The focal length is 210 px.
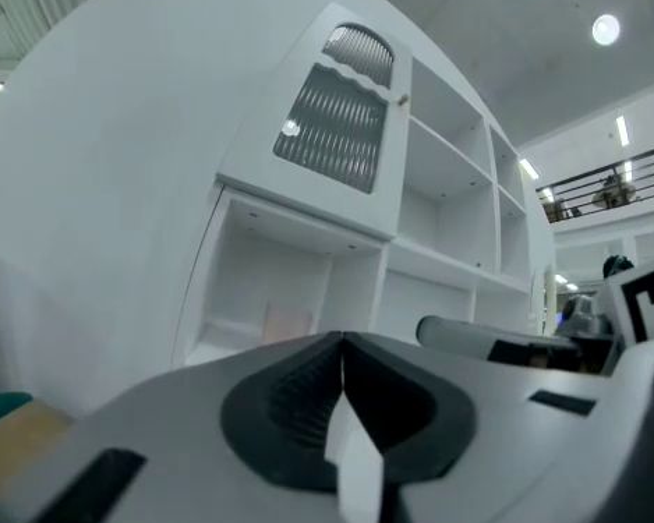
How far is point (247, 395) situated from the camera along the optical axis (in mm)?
58

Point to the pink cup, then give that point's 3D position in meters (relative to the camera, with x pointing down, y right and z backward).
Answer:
(287,324), at (0.158, -0.098, -0.525)

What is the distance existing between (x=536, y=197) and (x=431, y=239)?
1820 millimetres

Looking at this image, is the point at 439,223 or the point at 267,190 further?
the point at 439,223

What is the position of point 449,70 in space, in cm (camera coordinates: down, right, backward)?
(-138.0, 88.7, -100.4)

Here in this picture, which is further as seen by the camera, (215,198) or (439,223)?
(439,223)

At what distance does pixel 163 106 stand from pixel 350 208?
2.053 feet

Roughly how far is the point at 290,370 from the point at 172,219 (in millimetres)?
536

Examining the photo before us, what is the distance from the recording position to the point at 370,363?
0.285 feet

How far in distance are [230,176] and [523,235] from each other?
0.99 m

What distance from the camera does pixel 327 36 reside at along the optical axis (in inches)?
12.75

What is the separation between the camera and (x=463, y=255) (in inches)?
23.82

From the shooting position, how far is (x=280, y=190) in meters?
0.28

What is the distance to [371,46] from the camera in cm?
37.1

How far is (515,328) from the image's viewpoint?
621 millimetres

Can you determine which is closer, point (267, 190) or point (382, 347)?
point (382, 347)

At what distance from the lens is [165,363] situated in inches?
9.20

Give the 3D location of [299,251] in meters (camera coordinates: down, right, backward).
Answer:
(-0.025, -0.072, -0.543)
